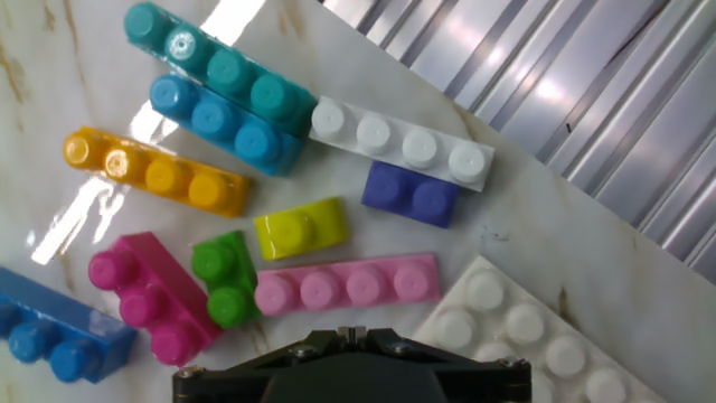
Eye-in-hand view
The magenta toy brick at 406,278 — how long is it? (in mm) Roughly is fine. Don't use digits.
One hundred twenty-two millimetres
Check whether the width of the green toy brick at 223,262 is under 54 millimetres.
Yes
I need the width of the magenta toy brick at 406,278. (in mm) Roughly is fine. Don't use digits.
Thirty millimetres
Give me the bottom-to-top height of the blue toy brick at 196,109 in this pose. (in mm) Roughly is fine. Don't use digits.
Fifty-seven millimetres
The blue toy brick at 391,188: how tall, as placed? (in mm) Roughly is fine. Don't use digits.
Forty millimetres
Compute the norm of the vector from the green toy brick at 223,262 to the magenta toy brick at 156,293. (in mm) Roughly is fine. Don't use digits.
Forty-eight millimetres
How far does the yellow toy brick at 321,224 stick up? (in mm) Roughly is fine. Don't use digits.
Fifty-six millimetres
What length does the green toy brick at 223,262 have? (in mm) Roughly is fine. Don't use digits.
Sixty millimetres
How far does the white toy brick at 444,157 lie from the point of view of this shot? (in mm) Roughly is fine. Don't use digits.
Three hundred thirty-four millimetres
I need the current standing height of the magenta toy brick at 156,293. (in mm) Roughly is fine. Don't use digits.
Fifty-eight millimetres
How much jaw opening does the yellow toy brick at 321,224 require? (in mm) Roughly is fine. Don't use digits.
Twenty-nine millimetres
